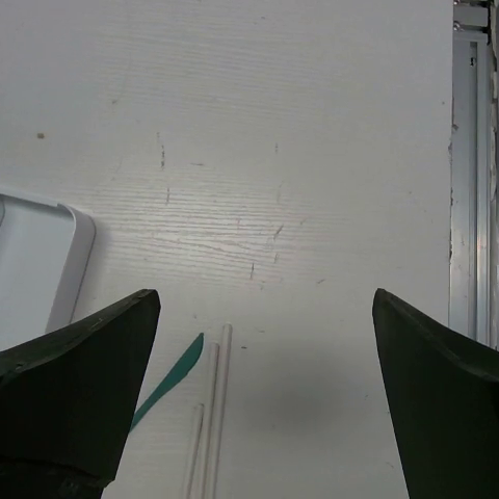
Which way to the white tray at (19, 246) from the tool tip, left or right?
left
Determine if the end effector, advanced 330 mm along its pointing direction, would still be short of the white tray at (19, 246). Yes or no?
no
